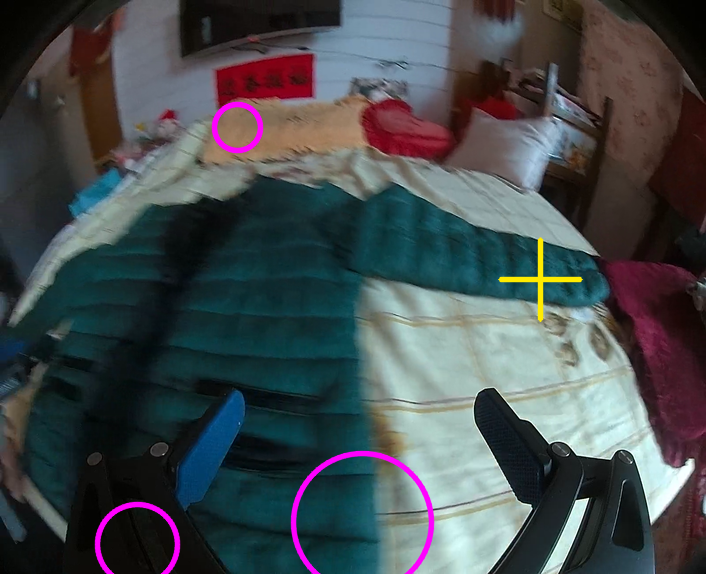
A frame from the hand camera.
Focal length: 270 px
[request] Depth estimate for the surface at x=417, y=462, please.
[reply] 191 mm.
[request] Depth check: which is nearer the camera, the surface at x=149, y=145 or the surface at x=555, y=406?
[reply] The surface at x=555, y=406.
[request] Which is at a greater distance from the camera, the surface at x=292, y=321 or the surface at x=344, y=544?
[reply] The surface at x=292, y=321.
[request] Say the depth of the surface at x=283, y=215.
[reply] 364 mm.
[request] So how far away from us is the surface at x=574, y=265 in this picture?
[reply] 329 mm.
